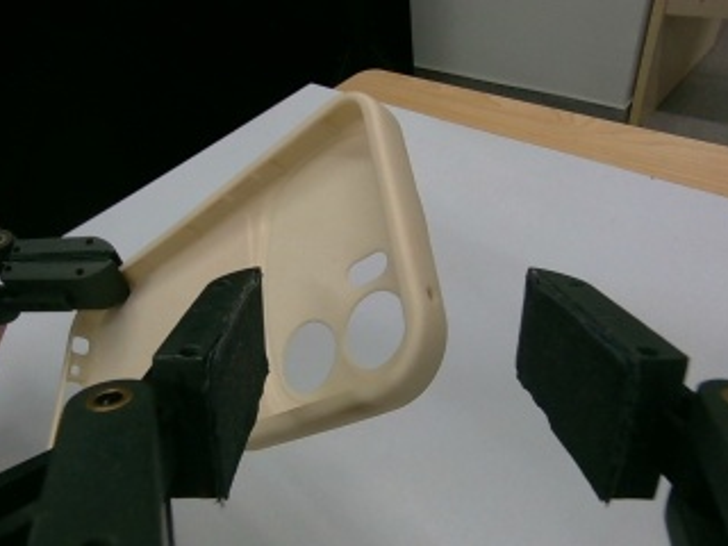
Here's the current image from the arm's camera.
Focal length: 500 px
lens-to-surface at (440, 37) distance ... 170.1 cm
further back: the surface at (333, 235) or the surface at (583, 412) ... The surface at (333, 235)
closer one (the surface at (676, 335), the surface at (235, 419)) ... The surface at (235, 419)
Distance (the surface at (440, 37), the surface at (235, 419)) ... 184.7 cm
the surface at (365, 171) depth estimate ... 13.2 cm
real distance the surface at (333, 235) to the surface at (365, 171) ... 1.9 cm
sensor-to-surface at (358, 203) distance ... 13.1 cm
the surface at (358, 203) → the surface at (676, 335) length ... 25.0 cm
